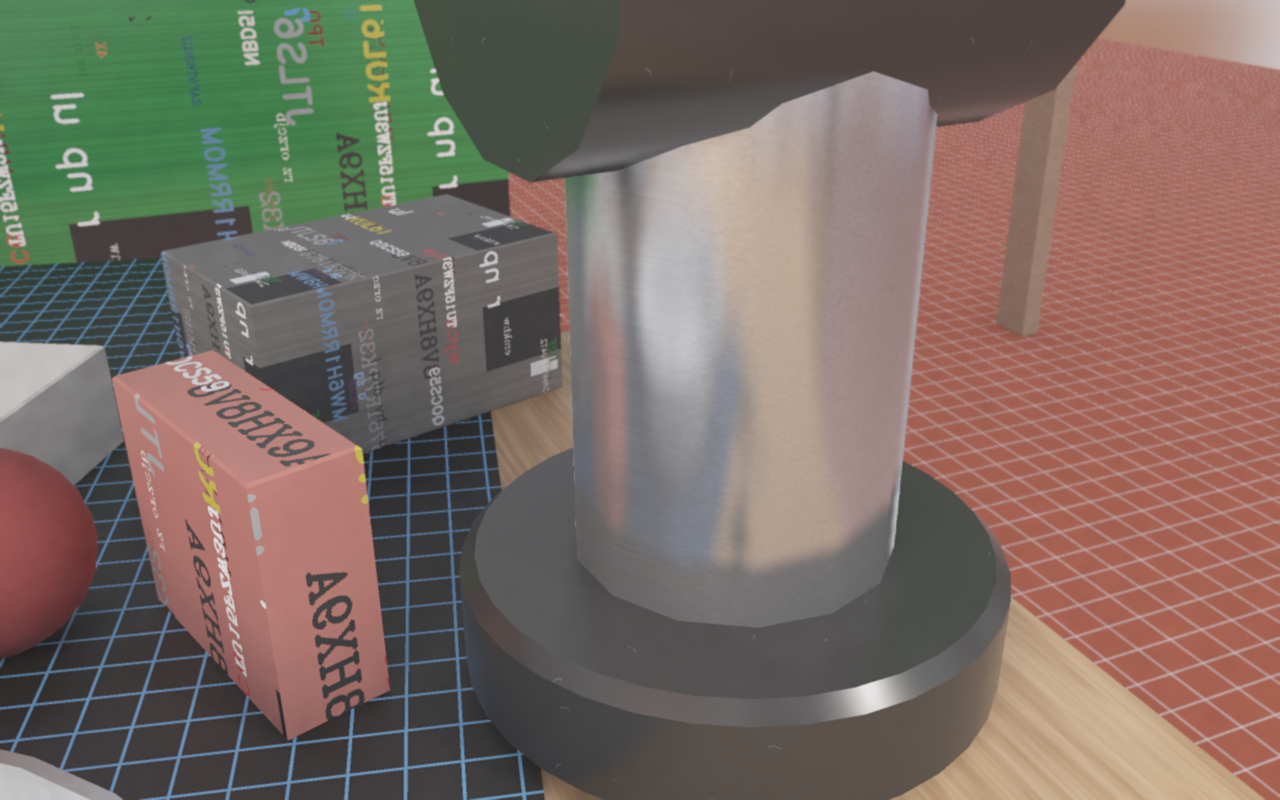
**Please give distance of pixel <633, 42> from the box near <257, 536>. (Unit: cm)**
About 14.2 cm.

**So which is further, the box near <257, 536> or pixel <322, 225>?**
Pixel <322, 225>.

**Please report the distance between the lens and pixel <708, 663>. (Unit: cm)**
About 25.6 cm.

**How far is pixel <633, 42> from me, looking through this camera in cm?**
About 18.6 cm.

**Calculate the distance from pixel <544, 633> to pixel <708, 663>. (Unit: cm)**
About 3.8 cm.

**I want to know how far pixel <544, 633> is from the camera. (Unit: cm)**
About 26.6 cm.

